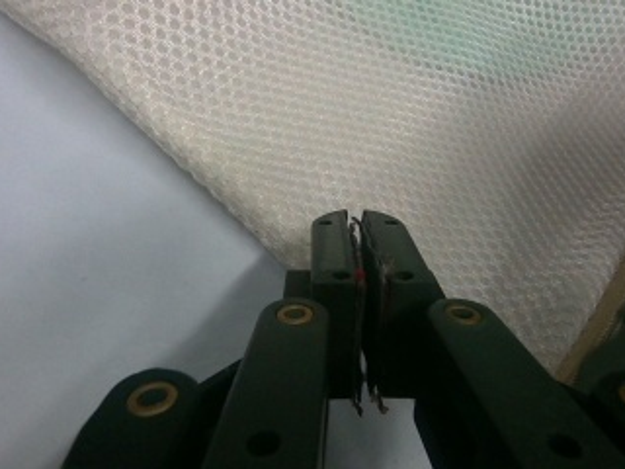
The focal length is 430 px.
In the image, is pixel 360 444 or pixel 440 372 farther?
pixel 360 444

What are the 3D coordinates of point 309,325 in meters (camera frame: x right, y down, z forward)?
(0.000, 0.014, 0.065)

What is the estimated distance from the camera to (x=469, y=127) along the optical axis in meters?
0.15

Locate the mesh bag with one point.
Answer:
(448, 127)

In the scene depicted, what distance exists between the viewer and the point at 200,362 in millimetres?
101

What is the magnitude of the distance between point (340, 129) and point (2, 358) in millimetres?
107

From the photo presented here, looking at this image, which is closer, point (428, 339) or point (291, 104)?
point (428, 339)

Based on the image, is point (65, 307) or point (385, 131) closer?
point (65, 307)

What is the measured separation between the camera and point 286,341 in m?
0.06

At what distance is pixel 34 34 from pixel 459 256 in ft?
0.47

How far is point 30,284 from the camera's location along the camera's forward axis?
0.10 m

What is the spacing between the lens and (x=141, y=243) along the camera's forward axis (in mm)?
111

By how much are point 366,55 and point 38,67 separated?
105 mm

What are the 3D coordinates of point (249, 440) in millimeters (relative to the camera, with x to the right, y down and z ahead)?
(-7, 22, 45)

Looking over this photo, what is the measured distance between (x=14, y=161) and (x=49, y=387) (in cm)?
6.1

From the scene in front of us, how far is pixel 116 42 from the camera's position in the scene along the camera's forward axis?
0.12 m

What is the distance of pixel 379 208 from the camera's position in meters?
0.13

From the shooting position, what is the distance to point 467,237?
12.9cm
